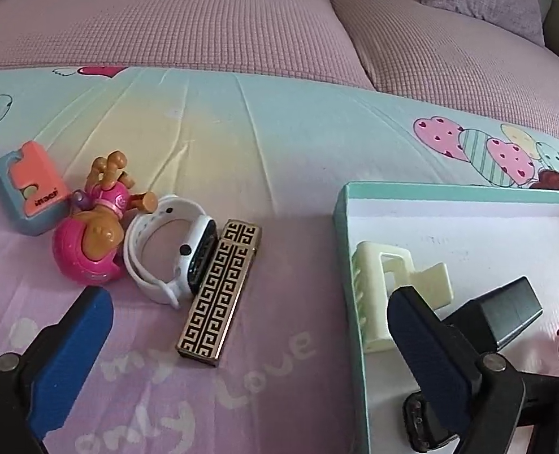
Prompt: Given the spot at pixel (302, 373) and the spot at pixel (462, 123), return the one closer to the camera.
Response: the spot at pixel (302, 373)

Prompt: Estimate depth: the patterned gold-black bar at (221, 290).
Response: 0.169 m

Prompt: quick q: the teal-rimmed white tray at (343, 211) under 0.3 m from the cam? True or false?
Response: true

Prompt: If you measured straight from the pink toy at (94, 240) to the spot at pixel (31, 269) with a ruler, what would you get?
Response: 0.063 m

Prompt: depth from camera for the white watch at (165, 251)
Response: 0.189 m

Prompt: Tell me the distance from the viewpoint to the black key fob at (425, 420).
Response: 0.133 m

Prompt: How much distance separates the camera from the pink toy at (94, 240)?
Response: 0.146 m

